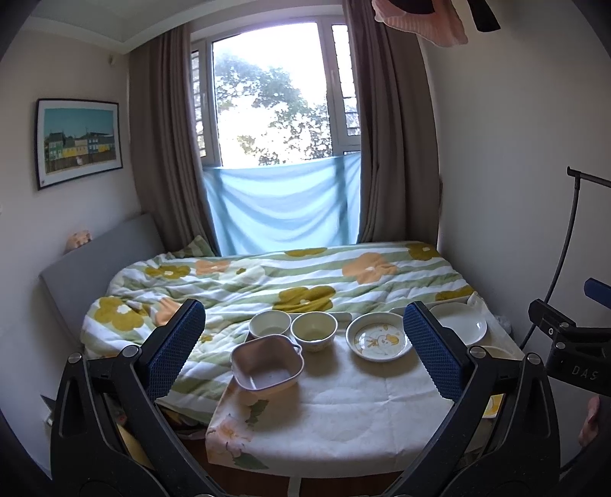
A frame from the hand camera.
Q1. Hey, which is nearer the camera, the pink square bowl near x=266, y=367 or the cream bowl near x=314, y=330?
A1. The pink square bowl

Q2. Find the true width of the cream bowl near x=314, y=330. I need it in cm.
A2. 11.2 cm

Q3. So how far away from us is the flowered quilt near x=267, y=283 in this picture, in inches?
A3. 46.9 in

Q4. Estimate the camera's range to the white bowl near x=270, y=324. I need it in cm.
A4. 57.6 cm

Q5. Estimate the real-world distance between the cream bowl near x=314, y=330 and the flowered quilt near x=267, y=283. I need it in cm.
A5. 67.5 cm

